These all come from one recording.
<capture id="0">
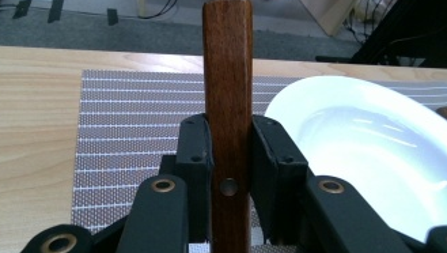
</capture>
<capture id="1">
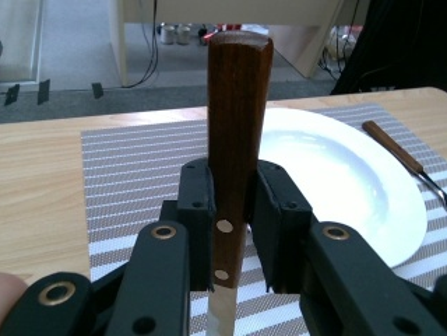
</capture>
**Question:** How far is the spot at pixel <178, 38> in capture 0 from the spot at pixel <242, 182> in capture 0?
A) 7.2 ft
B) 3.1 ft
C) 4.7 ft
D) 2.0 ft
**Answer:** C) 4.7 ft

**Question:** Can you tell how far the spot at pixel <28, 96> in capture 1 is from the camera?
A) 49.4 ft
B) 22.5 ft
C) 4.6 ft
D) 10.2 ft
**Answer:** C) 4.6 ft

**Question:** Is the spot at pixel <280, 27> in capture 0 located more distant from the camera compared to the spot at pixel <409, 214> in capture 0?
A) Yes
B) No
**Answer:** A) Yes

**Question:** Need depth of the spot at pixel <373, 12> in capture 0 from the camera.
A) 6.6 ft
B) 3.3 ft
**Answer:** A) 6.6 ft

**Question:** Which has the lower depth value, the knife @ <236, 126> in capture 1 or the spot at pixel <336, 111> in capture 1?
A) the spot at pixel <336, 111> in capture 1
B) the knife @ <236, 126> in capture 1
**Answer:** B) the knife @ <236, 126> in capture 1

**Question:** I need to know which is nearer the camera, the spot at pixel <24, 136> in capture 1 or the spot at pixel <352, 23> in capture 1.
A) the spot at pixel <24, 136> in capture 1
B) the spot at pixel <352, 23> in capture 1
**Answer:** A) the spot at pixel <24, 136> in capture 1

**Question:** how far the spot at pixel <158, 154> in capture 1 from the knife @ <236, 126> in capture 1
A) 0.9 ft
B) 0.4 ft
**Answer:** A) 0.9 ft

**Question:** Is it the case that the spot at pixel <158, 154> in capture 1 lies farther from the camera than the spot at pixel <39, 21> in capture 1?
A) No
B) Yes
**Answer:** A) No

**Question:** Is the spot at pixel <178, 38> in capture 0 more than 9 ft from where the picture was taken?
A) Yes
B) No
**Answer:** B) No

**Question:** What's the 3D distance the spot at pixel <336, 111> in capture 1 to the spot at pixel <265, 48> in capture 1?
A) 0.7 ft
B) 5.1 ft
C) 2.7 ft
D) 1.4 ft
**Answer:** D) 1.4 ft

